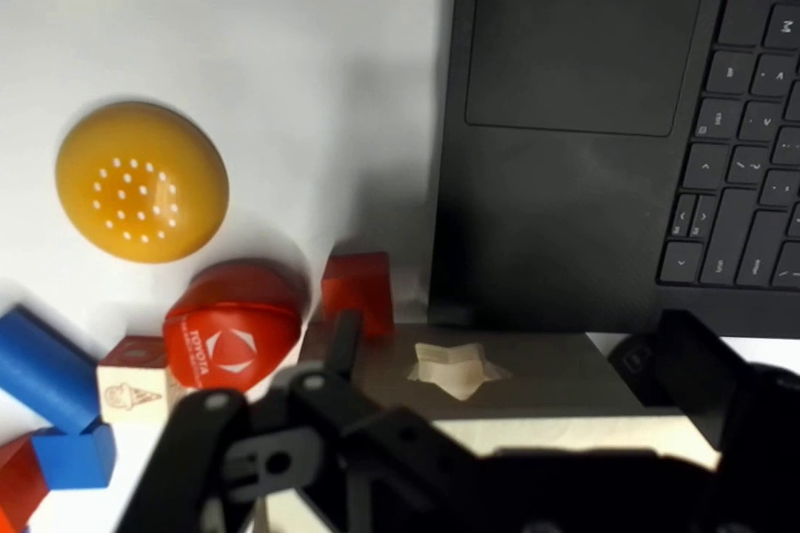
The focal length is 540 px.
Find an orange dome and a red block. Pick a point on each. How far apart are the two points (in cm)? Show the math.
Orange dome: at (141, 181), depth ≈ 22.1 cm
Red block: at (357, 280), depth ≈ 23.0 cm
Difference in the image plane ≈ 9.6 cm
Depth difference = 23.0 − 22.1 = 0.9 cm
Total distance = √(difference in the image plane² + depth difference²) = √(9.6² + 0.9²) = 9.6 cm
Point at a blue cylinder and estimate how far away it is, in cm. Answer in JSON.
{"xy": [32, 371], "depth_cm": 24.2}
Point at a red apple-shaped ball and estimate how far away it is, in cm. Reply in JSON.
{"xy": [230, 333], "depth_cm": 21.8}
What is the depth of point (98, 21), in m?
0.21
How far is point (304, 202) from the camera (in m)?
0.25
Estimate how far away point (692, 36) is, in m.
0.22
